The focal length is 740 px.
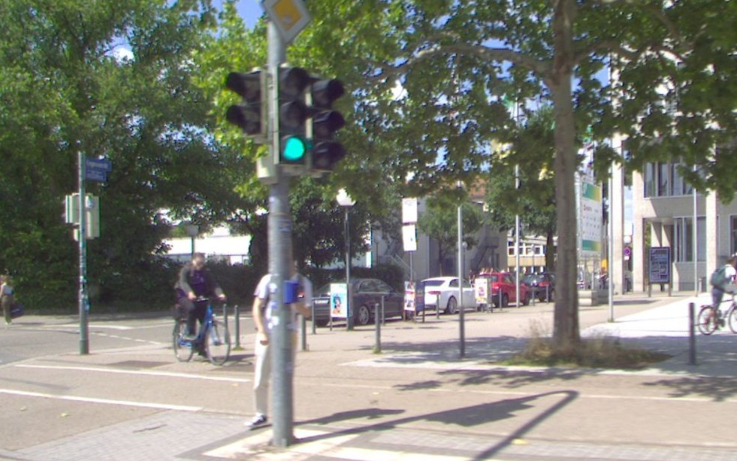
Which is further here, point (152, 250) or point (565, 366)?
point (152, 250)

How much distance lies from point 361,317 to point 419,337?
4.85m

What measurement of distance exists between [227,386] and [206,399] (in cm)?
89

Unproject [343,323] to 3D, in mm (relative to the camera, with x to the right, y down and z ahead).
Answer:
(-753, 2875, 23710)

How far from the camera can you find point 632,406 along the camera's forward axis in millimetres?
6991

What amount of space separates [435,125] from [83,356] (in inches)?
321

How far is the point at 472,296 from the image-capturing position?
93.4 feet

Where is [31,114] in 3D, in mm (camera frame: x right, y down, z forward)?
(-12393, -4079, 28822)

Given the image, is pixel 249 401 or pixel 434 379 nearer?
pixel 249 401

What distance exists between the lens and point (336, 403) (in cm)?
824

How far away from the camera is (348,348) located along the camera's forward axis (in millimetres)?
13955

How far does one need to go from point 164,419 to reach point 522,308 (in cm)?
2302

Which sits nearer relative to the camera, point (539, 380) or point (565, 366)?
point (539, 380)

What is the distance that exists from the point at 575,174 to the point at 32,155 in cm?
2748

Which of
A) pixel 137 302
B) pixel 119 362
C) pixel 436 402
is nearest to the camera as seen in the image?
pixel 436 402

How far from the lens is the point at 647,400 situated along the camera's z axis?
23.5ft

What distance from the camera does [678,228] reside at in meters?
49.0

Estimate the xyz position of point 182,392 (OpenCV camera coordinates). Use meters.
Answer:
(-2.39, 2.02, 9.64)

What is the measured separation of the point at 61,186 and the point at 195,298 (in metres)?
23.0

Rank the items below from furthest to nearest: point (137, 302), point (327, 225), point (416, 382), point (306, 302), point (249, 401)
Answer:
1. point (327, 225)
2. point (137, 302)
3. point (416, 382)
4. point (249, 401)
5. point (306, 302)

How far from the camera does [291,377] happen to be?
21.9 ft

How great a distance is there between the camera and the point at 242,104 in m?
6.38

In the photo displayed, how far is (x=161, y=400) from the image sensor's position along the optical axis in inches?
364
